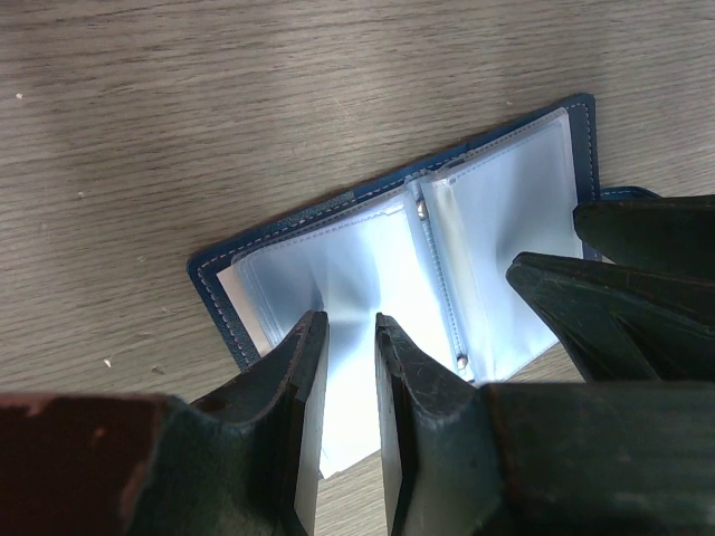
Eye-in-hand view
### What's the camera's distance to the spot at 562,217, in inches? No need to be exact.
7 in

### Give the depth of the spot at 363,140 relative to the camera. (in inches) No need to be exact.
6 in

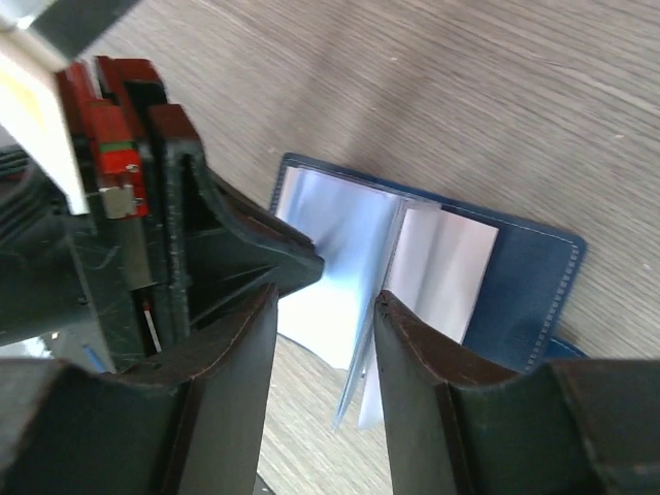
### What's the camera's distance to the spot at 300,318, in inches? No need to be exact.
9 in

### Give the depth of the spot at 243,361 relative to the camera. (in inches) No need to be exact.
4 in

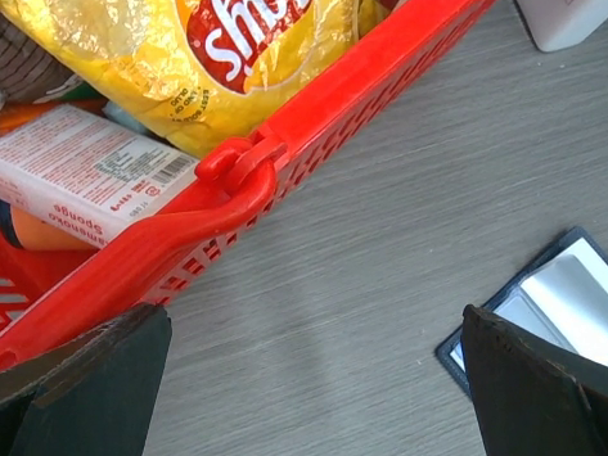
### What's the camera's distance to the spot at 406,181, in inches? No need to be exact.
16 in

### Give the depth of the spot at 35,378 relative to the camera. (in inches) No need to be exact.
4 in

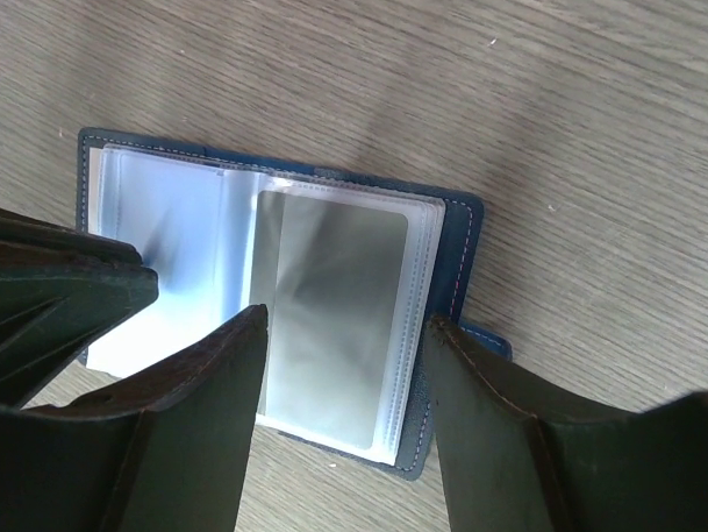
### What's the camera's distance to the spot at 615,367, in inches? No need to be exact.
6 in

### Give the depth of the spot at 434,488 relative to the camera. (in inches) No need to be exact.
7 in

